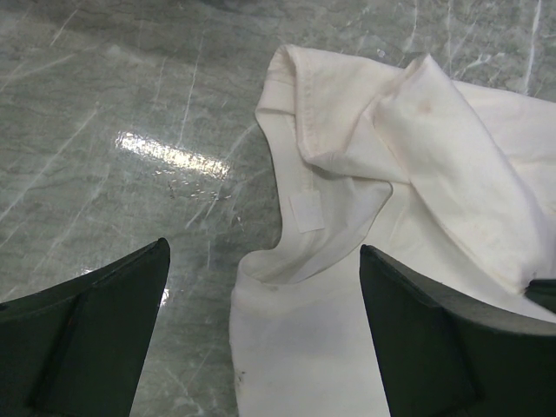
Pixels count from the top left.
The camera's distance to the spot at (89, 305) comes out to 8.8 cm.
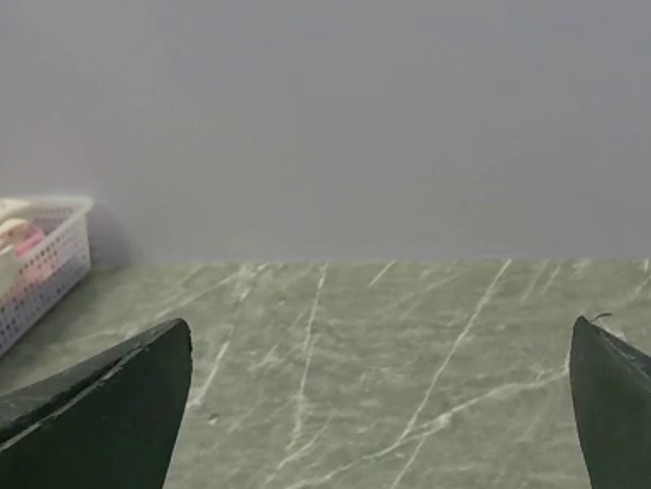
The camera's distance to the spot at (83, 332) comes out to 87.5 cm.
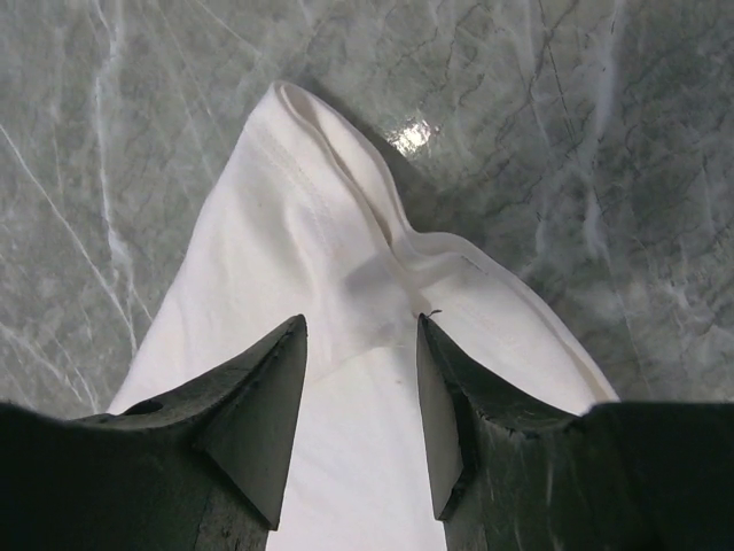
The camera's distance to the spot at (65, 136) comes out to 20.8 cm.
